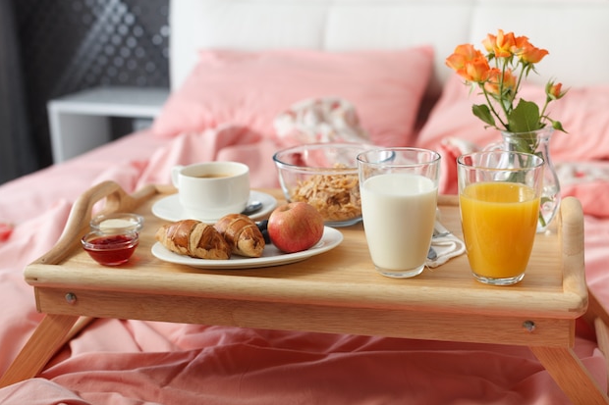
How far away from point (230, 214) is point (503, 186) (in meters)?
0.44

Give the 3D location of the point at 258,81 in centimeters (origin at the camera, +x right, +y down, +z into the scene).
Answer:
(-15, -40, 242)

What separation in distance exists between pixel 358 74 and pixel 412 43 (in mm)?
316

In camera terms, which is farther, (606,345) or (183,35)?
(183,35)

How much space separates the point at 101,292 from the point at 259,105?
135cm

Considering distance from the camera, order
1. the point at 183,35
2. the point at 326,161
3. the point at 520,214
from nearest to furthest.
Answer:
the point at 520,214
the point at 326,161
the point at 183,35

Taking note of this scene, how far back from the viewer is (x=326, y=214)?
4.20ft

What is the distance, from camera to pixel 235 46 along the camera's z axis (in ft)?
9.08

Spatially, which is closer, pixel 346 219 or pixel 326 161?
pixel 346 219

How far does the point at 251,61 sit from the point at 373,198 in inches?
63.4

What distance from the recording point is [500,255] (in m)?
1.00

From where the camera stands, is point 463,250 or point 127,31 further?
point 127,31

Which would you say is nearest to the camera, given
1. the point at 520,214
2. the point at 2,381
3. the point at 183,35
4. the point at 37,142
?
the point at 520,214

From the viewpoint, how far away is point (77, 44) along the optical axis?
11.1 feet

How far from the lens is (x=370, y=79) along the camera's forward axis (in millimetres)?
2398

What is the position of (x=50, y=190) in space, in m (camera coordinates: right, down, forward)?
(-0.71, -0.03, 2.05)

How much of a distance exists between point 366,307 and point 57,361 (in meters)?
0.59

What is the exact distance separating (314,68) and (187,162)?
654 mm

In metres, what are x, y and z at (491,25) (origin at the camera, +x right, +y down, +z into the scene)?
(0.63, -0.60, 2.47)

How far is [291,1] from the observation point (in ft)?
9.00

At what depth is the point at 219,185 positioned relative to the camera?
1279 mm

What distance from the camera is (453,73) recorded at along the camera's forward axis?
2.54 m

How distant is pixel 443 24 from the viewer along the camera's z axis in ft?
8.43
